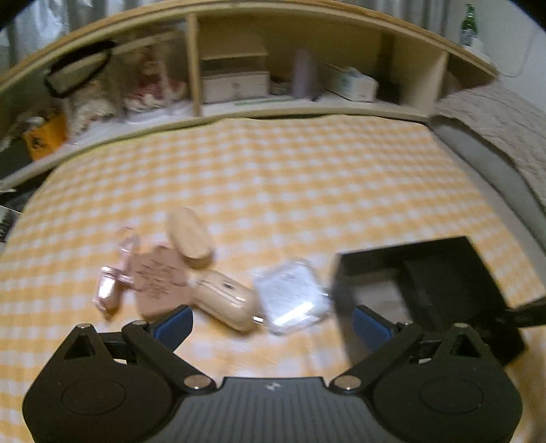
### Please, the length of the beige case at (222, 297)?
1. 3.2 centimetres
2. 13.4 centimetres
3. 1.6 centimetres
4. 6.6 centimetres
4

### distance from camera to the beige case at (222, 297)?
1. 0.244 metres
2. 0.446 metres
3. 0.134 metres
1

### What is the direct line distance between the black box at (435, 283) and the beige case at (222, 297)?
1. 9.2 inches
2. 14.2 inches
1

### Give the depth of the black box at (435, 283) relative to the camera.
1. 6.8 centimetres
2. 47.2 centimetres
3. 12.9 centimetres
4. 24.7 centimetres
4

